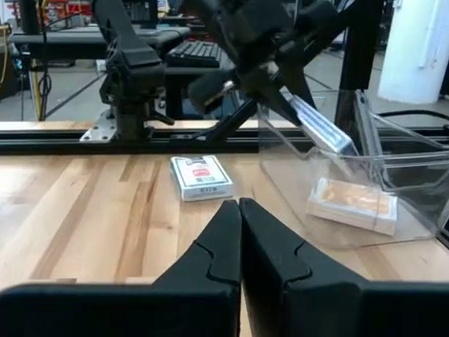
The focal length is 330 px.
How long is the orange card pack at (352, 202) at its longest point? [inches] Roughly is fine. Number only.
Answer:
3
Compare the depth of the orange card pack at (352, 202) and the white-red card pack at (200, 176); which is closer to the camera?
Answer:
orange card pack
